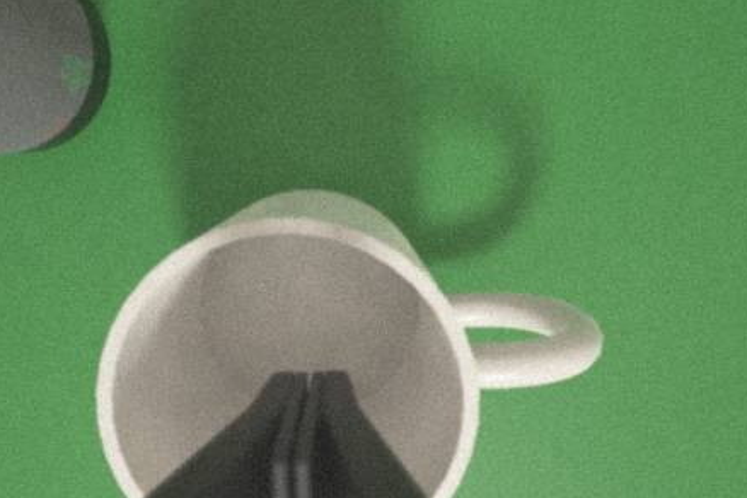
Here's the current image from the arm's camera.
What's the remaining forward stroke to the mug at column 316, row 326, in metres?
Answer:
0.085 metres.
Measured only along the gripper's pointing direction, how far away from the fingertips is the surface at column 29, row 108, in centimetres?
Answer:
4.3 centimetres.
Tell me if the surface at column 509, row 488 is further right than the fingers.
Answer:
Yep.
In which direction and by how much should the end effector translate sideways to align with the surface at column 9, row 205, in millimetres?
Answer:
102 millimetres left.
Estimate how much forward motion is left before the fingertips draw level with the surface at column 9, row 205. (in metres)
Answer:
0.086 metres.
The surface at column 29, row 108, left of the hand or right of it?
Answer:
Left.
